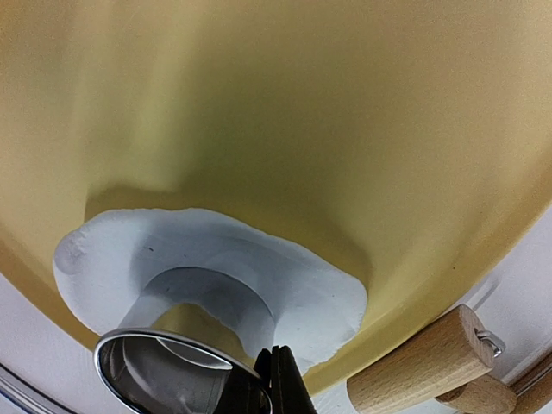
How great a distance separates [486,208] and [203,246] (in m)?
0.106

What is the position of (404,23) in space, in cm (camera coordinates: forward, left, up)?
(7.4, -4.2, 5.7)

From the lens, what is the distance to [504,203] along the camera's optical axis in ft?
0.302

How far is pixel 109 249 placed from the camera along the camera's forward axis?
0.310 ft

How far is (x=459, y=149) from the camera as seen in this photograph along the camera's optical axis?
3.42 inches

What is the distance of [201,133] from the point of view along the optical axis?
9.2 centimetres

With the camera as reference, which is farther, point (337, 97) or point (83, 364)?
point (83, 364)

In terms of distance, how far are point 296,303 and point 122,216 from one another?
2.72 inches

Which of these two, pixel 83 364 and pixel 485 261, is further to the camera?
pixel 83 364

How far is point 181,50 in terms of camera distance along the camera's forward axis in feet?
0.271

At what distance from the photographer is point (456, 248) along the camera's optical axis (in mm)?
101

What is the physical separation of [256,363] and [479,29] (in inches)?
5.06

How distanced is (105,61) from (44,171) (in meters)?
0.056

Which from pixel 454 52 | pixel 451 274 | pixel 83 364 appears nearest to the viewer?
pixel 454 52

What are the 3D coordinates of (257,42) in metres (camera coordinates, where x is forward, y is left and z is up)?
(0.080, 0.004, 0.050)

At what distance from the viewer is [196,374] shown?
4.02 inches

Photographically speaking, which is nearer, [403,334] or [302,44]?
[302,44]

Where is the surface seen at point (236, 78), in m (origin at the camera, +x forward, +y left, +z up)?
(0.085, 0.010, 0.040)

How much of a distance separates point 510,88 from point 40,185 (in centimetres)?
19.3

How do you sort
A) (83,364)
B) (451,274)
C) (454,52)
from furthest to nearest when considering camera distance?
(83,364)
(451,274)
(454,52)

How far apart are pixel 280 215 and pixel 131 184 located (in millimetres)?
56

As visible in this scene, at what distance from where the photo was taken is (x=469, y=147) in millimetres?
86

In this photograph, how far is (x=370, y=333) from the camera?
0.117 meters
